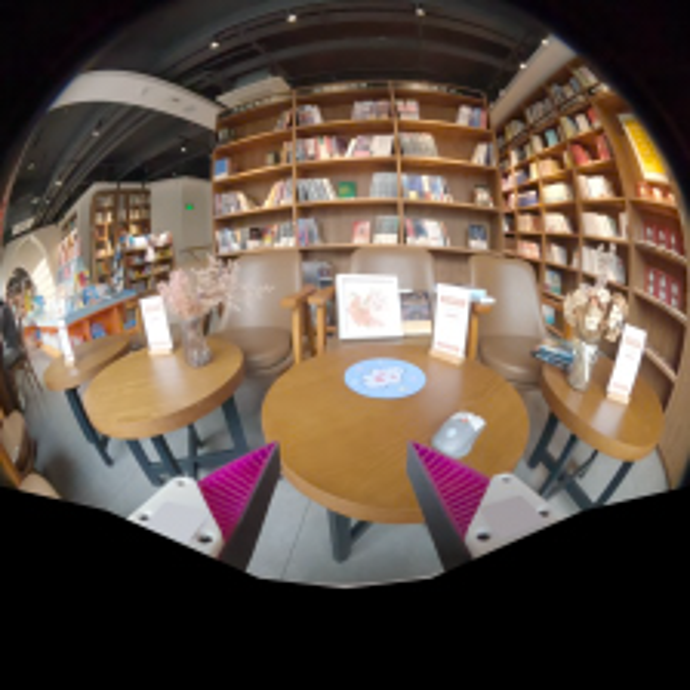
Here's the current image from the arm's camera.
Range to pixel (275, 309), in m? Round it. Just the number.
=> 1.43
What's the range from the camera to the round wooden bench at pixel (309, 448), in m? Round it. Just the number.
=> 0.43
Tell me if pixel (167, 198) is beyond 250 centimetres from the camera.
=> Yes.
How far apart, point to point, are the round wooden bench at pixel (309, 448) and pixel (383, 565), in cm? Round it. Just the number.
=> 56
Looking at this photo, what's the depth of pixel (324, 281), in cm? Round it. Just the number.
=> 227
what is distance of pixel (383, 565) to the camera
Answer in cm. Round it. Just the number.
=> 61
